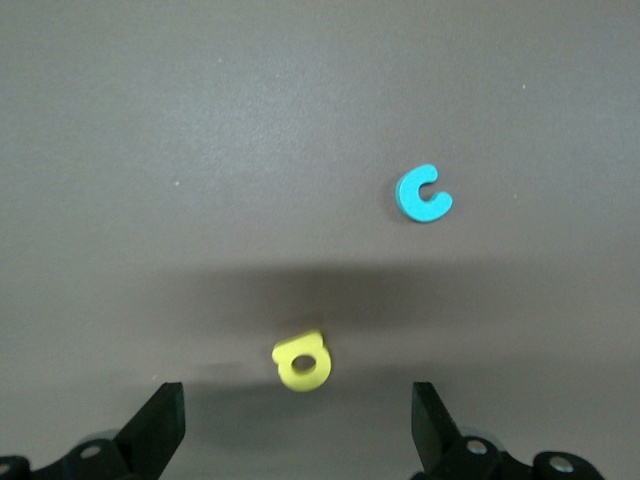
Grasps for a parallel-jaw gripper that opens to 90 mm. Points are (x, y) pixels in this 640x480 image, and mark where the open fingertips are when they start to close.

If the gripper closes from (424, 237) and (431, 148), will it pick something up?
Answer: Yes

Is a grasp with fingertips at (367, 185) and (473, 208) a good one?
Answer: Yes

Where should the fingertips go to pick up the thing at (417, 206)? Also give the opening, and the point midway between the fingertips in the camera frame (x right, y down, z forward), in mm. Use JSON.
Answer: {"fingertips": [[415, 142], [423, 243]], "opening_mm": 47, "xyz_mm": [45, -24, 181]}

